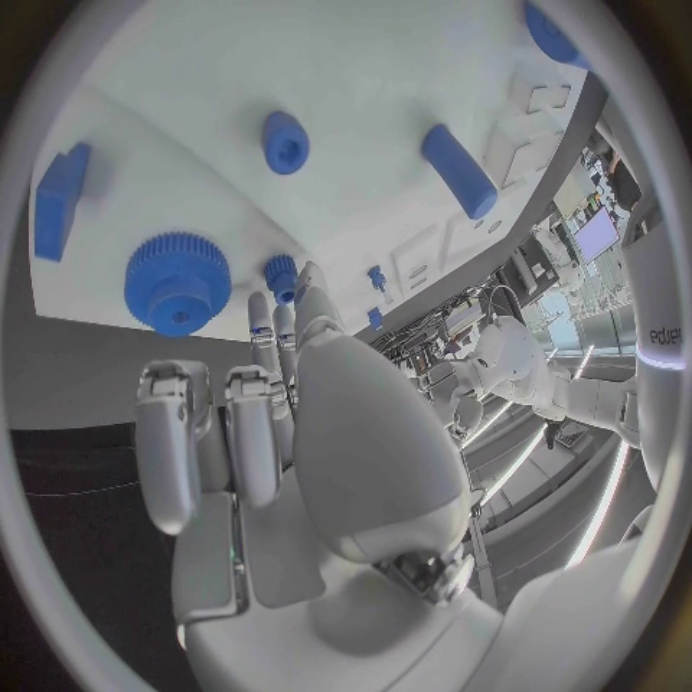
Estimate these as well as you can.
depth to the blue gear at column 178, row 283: 7 centimetres
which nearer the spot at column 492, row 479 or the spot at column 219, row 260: the spot at column 219, row 260
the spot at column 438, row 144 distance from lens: 6 centimetres
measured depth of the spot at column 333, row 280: 17 centimetres
